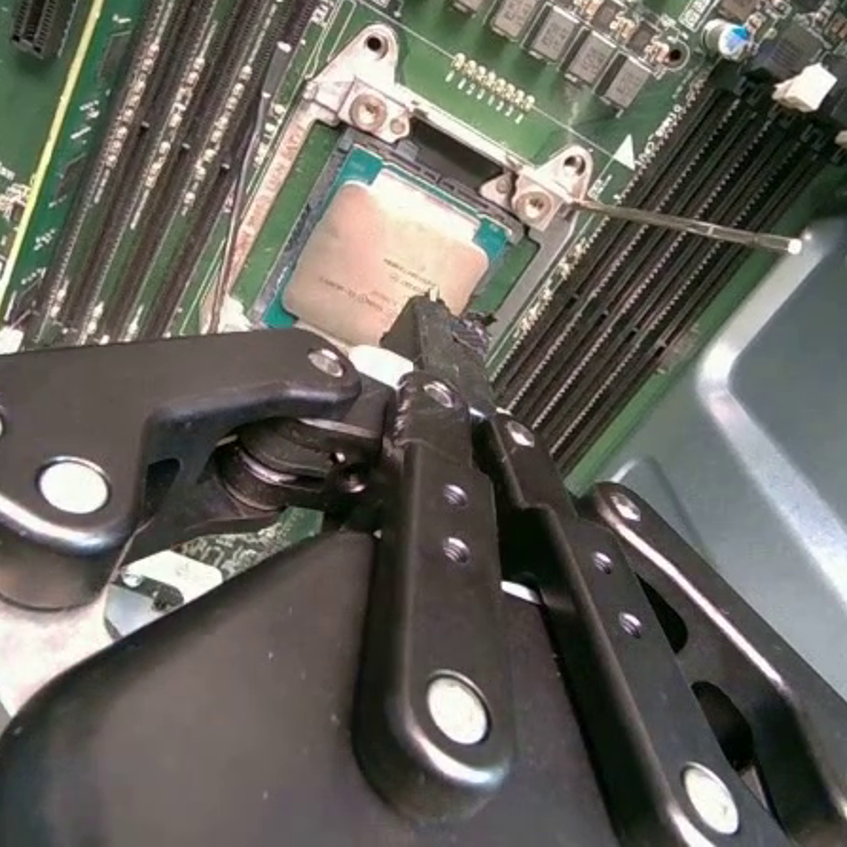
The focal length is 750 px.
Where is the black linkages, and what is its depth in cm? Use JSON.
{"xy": [442, 563], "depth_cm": 7.9}
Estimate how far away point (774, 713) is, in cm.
9.2
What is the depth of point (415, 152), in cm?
18.1
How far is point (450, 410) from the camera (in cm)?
12.0
